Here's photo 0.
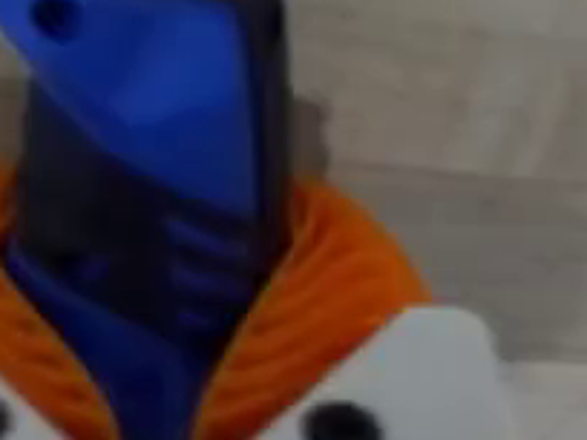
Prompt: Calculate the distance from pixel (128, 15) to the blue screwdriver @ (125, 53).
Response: 0.6 cm

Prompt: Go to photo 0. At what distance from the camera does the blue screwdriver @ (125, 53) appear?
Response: 15.7 cm

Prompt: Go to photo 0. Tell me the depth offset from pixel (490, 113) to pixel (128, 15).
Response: -4.9 cm

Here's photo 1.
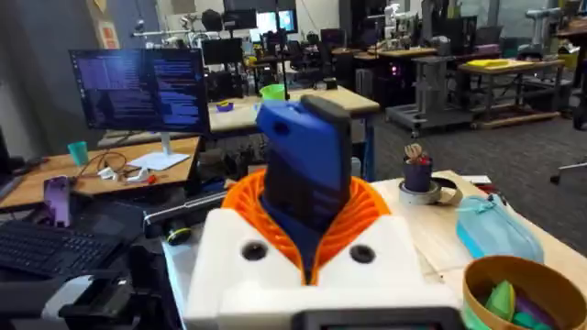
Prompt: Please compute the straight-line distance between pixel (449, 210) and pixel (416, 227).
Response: 10.9 cm

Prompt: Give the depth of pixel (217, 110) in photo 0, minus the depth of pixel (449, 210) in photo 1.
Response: -61.9 cm

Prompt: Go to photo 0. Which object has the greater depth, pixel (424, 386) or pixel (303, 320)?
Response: pixel (303, 320)

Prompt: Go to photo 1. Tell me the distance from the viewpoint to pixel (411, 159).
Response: 80.7 cm

